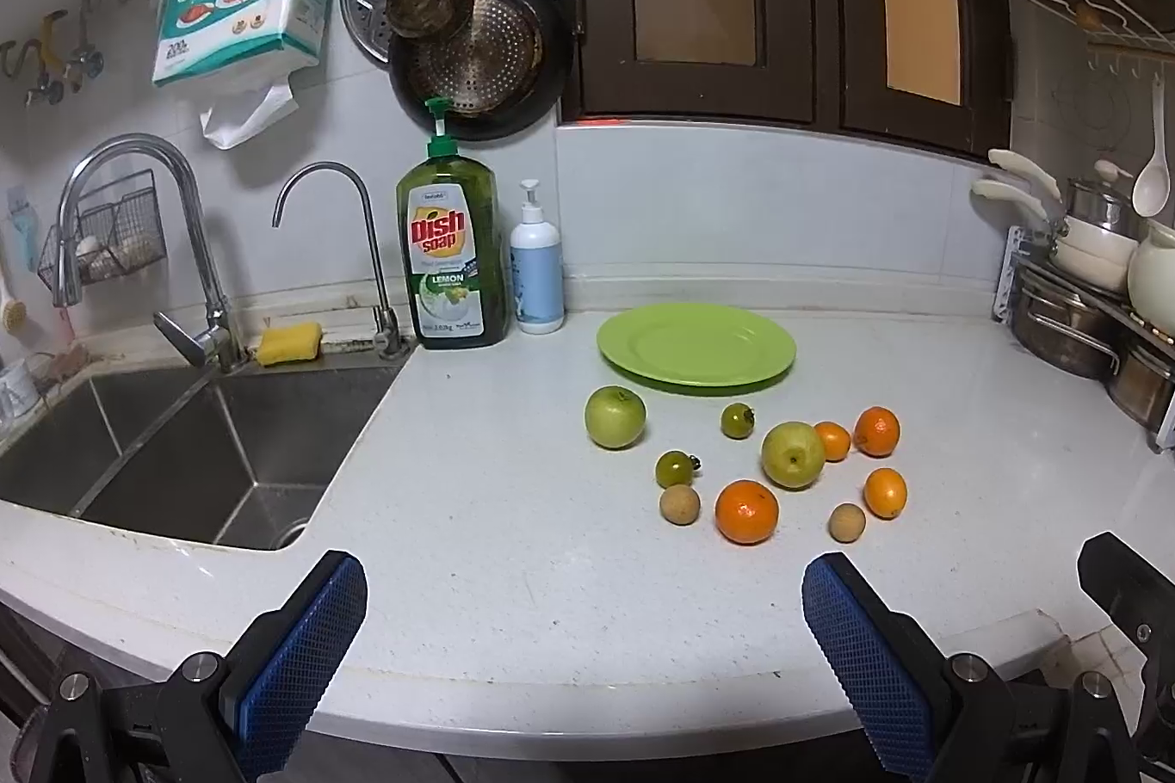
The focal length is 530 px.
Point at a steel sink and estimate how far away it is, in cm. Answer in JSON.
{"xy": [159, 448], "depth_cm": 51.9}
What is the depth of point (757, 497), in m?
0.32
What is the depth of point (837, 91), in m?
0.61
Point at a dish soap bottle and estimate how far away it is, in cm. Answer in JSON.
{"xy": [453, 250], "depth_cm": 55.4}
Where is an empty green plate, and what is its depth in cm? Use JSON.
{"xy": [695, 346], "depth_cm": 59.0}
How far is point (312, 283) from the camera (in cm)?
70.4
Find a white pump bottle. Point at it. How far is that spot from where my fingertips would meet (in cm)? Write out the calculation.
Where the fingertips would meet: at (583, 542), depth ~ 13.1 cm
White pump bottle: at (536, 264), depth ~ 59.8 cm
Forward = object depth - fingertip depth = 59.8 - 13.1 = 46.7 cm
Right of the fingertips ~ -5.5 cm
Down from the fingertips ~ -19.8 cm
Straight-line distance = sqrt(forward**2 + right**2 + down**2) = sqrt(46.7**2 + (-5.5)**2 + (-19.8)**2) = 51.0 cm
